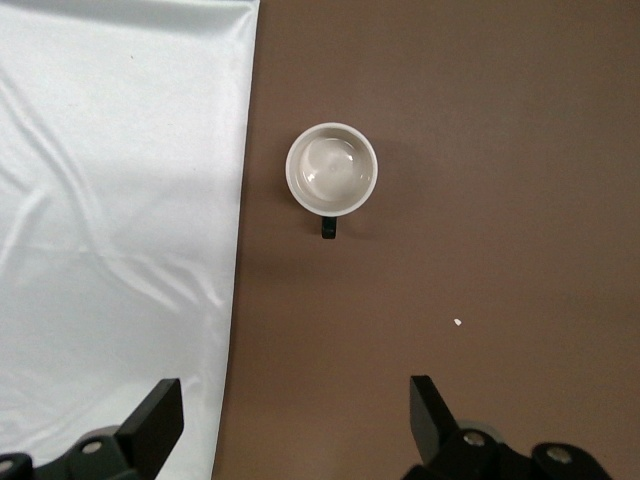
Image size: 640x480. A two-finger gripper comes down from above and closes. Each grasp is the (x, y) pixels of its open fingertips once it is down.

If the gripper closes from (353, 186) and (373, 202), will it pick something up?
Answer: Yes

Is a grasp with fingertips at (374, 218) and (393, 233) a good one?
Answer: No

